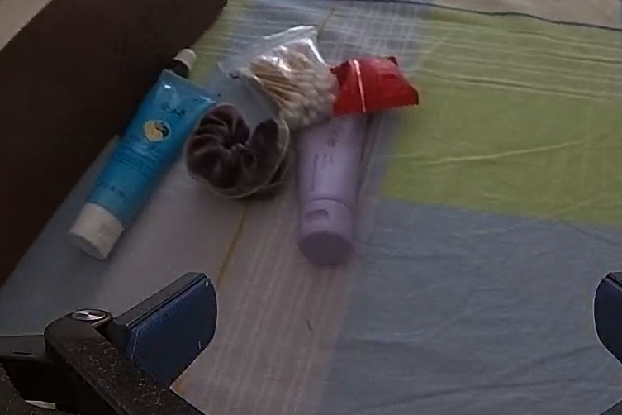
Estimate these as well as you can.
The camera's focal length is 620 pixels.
Moving the blue tube at (x=174, y=104) horizontally to reach the red packet: right or left?
Right.
If the robot picked up the blue tube at (x=174, y=104), would it need to carry it left or right to reach the lilac tube at (x=329, y=145)?
Right.
width of the red packet more than 100 millimeters?
No.
